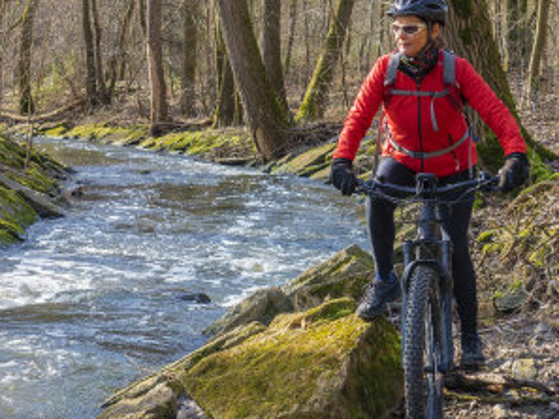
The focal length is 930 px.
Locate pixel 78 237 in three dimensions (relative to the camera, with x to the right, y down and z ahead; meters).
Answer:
(-2.69, 0.38, 12.27)

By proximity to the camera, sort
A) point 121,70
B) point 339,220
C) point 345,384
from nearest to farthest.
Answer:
point 345,384 → point 339,220 → point 121,70

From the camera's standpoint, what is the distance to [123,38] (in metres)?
31.7

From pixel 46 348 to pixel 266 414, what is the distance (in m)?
3.08

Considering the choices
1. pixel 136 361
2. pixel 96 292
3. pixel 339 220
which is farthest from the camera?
pixel 339 220

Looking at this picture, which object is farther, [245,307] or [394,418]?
[245,307]

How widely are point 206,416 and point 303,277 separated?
114 inches

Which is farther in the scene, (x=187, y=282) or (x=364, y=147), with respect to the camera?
(x=364, y=147)

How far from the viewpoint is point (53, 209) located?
562 inches

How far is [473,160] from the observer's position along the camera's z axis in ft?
15.4

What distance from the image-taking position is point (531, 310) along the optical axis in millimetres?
6791

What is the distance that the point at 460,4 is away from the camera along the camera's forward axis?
9424mm

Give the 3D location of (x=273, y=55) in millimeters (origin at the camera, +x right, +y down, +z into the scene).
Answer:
(-135, -3511, 21098)

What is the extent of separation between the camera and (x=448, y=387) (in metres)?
5.25

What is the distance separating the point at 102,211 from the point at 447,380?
10066 millimetres

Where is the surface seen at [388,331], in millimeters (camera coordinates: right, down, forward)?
(573, 646, 4983)

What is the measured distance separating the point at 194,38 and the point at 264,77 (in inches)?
328

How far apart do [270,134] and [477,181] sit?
15.1 metres

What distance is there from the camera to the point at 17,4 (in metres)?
18.0

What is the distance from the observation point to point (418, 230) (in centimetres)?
447

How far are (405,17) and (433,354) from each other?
1.59 metres

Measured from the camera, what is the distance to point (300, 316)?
5.50m

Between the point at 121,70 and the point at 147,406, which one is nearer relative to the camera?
the point at 147,406
